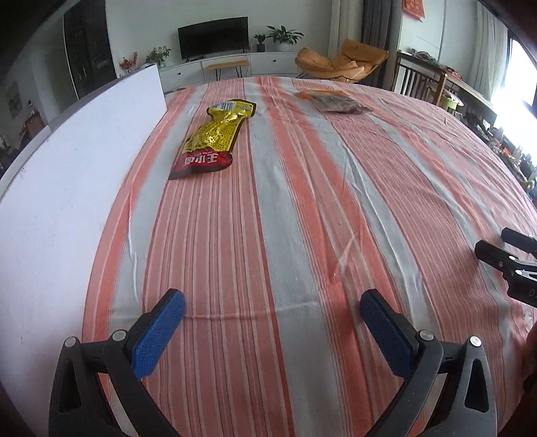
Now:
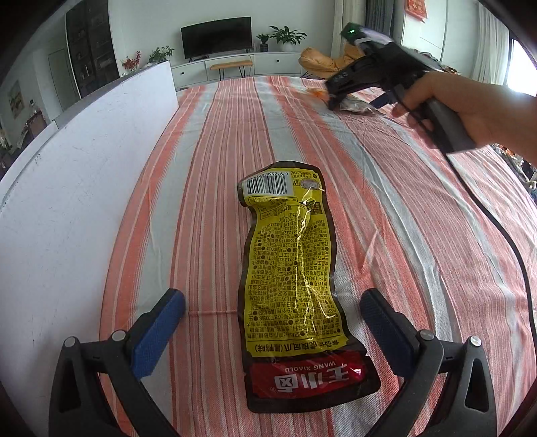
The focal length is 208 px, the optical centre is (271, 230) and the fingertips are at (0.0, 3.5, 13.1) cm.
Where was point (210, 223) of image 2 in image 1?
[183, 228]
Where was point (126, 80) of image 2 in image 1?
[116, 84]
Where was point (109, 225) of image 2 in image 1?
[94, 230]
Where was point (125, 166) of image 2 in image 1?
[109, 171]
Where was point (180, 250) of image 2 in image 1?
[154, 254]
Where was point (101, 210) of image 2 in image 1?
[85, 215]
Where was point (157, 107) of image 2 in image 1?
[144, 111]
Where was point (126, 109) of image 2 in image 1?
[114, 113]
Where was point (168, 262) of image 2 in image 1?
[143, 266]
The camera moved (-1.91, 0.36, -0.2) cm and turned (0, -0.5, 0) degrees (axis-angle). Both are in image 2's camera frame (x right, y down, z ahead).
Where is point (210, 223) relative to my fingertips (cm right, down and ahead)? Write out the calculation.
Same point in image 1: (183, 228)
Lens distortion: too large to triangulate
Depth by eye ≈ 14.3 cm
Right of the camera = (x - centre x) · depth / focal length = (210 - 271) · 14.3 / 208 = -4.2 cm
Down from the camera = (y - centre y) · depth / focal length = (223 - 230) · 14.3 / 208 = -0.5 cm
Offset = (right, down, depth) - fingertips = (-4.2, -0.5, 14.3) - (0.0, 3.5, 13.1) = (-4.2, -4.0, 1.2) cm
Between the fingers? no
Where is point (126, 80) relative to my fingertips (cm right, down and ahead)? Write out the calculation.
Same point in image 1: (116, 84)
Lens distortion: too large to triangulate
Depth by eye ≈ 13.1 cm
Right of the camera ≈ -15.0 cm
Down from the camera ≈ -15.6 cm
Offset = (right, down, depth) - fingertips = (-15.0, -15.6, 13.1) - (0.0, 3.5, 13.1) = (-15.0, -19.1, 0.0) cm
Between the fingers? no
